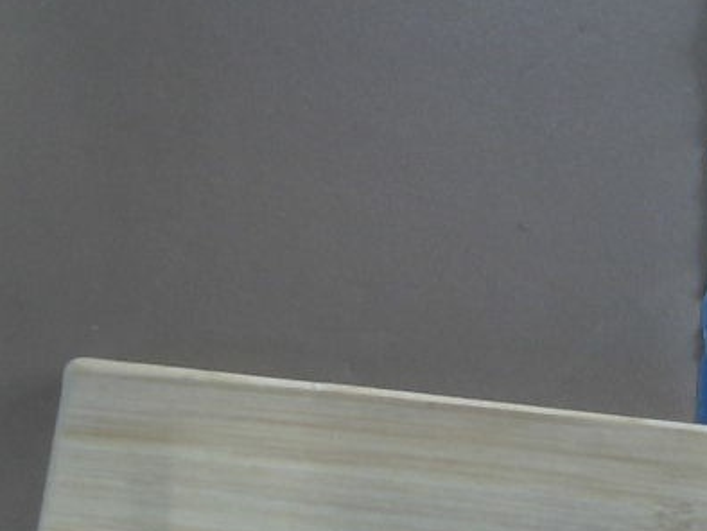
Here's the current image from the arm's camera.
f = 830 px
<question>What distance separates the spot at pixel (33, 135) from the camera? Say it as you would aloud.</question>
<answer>twenty-four centimetres</answer>
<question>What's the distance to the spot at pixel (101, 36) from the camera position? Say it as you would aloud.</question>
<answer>twenty-five centimetres</answer>
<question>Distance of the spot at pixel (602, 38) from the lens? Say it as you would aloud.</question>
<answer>twenty-five centimetres</answer>
